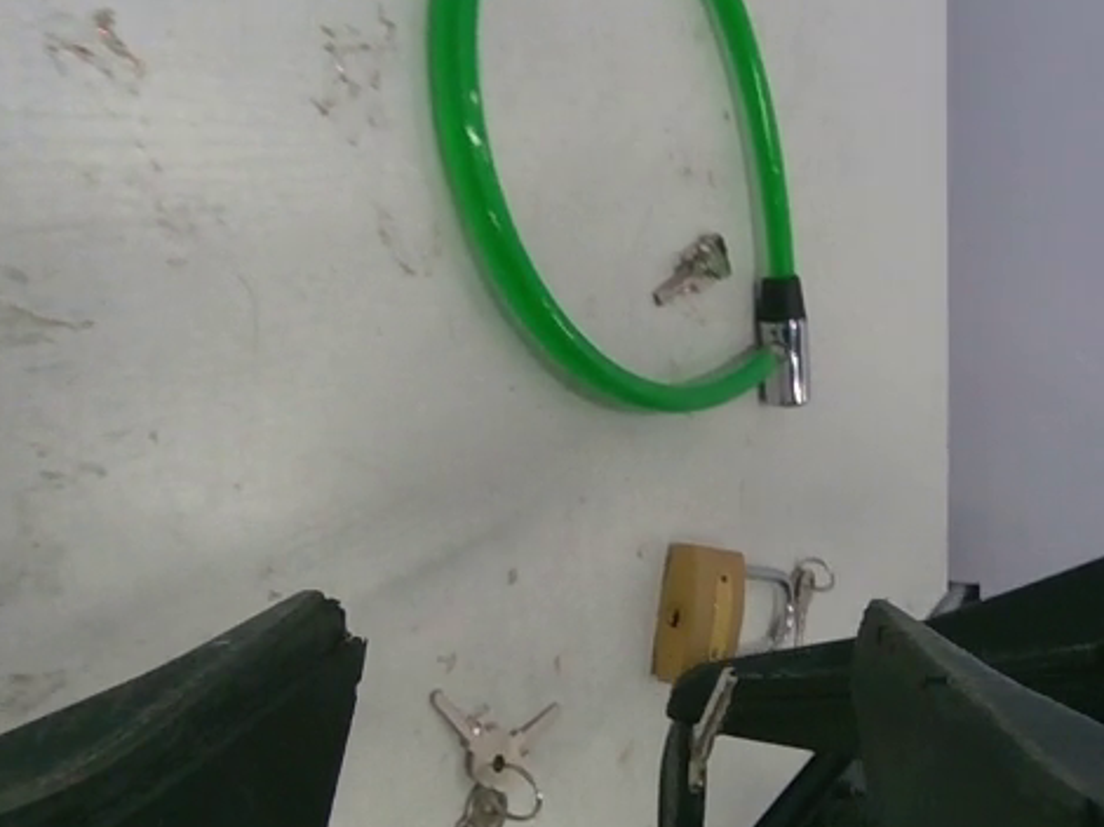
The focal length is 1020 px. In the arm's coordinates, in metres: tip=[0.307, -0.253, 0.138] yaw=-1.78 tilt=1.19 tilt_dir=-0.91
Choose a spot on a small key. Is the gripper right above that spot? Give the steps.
Small key: pixel (485, 814)
Going straight down, the gripper lands at: (101, 543)
Offset right in the image ≈ 0.125 m
Offset up in the image ≈ -0.104 m
Image right, in the arm's axes = (cos(yaw), sin(yaw)) = (cos(-1.78), sin(-1.78)) = (-0.208, -0.978)
Image up, in the arm's axes = (-sin(yaw), cos(yaw)) = (0.978, -0.208)
Move = offset right * image right + offset up * image up = 0.125 * (-0.208, -0.978) + (-0.104) * (0.978, -0.208) = (-0.128, -0.101) m
Target = tip + move = (0.307, -0.253) + (-0.128, -0.101) = (0.179, -0.354) m
Distance to move = sqrt((-0.128)^2 + (-0.101)^2) = 0.163 m
Lined up (within 0.02 m)? 0.163 >= 0.02, so no
